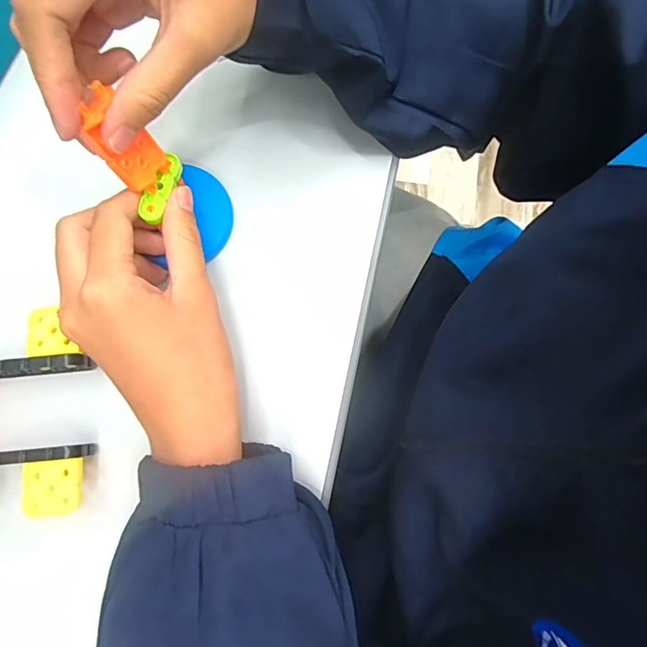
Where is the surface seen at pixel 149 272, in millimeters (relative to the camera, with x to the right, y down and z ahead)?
(-95, -28, 258)

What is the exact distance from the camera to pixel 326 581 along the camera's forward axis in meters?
0.204

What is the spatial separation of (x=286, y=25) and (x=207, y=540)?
0.229m

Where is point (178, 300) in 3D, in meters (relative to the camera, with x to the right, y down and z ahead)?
(-0.067, -0.011, 0.217)

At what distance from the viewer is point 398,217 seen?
439 mm

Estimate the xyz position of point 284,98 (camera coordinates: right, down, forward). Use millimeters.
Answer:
(-25, -140, 295)

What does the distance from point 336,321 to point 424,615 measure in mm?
200

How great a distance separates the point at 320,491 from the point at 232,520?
0.068 meters

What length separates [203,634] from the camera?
0.184m

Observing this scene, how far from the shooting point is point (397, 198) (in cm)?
44.8

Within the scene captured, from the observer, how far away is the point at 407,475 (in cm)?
32.0

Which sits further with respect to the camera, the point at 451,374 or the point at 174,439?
the point at 451,374

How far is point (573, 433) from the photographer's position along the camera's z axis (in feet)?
0.839

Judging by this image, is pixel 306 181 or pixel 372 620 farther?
pixel 372 620

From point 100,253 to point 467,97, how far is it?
0.227 metres

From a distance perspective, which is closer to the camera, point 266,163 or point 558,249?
point 558,249

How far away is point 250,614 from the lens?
188 millimetres

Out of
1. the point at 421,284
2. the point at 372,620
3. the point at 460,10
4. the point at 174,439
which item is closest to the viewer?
the point at 174,439

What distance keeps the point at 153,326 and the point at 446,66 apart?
0.714 ft

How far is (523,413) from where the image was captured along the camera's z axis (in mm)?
278

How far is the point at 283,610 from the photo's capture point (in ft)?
0.634

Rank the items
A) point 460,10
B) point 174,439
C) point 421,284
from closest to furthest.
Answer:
point 174,439 < point 460,10 < point 421,284

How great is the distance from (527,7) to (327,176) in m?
0.154
